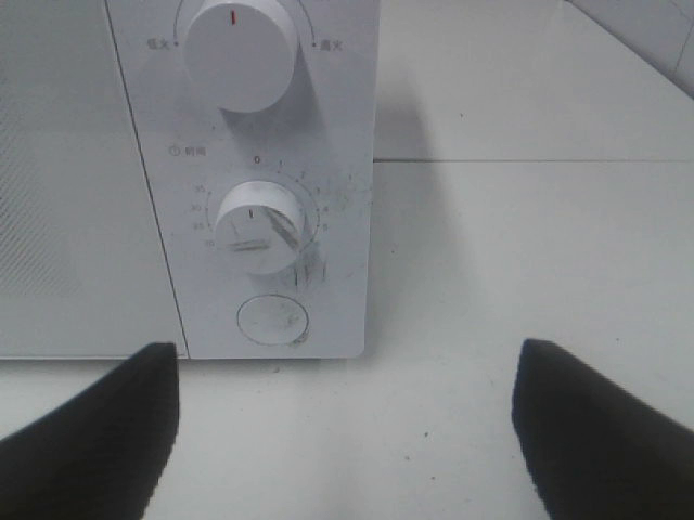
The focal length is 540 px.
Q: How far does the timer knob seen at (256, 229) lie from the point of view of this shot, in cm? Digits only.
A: 22.4
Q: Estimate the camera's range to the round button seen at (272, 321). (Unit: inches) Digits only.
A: 10.9
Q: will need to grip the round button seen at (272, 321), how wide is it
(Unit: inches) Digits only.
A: 1.4
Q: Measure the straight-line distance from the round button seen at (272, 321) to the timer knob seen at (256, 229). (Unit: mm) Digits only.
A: 70
